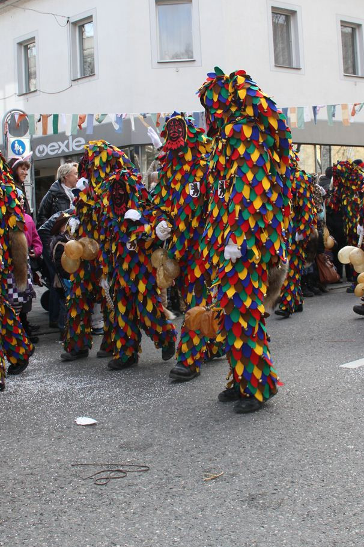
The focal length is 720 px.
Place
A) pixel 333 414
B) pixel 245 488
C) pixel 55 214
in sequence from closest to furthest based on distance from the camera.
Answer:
pixel 245 488, pixel 333 414, pixel 55 214

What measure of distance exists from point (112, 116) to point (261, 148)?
10.1 meters

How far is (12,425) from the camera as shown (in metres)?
4.58

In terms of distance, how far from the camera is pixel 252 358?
442 centimetres

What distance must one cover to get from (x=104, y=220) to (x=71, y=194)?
2.15 meters

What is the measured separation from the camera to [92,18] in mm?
18011

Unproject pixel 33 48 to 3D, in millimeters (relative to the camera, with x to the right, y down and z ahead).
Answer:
(-4147, -6266, 20060)

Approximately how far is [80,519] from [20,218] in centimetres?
315

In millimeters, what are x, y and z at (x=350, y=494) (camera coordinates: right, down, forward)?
(735, 963, 3187)

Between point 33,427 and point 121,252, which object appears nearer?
point 33,427

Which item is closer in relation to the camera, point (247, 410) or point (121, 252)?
point (247, 410)

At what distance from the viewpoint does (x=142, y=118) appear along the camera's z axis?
12251 millimetres

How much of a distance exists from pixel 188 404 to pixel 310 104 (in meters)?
15.0

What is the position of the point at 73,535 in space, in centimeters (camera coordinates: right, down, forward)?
(-43, 104, 296)

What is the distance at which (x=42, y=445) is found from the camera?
4.15 metres

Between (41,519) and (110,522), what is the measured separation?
0.99 ft

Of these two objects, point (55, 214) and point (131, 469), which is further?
point (55, 214)

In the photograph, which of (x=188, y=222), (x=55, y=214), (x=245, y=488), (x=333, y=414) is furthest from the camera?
(x=55, y=214)

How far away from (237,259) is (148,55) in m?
13.8

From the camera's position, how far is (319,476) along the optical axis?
134 inches

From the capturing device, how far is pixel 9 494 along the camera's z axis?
11.2 ft

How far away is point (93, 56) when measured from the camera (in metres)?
18.3

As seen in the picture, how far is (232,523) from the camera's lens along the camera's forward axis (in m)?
2.99
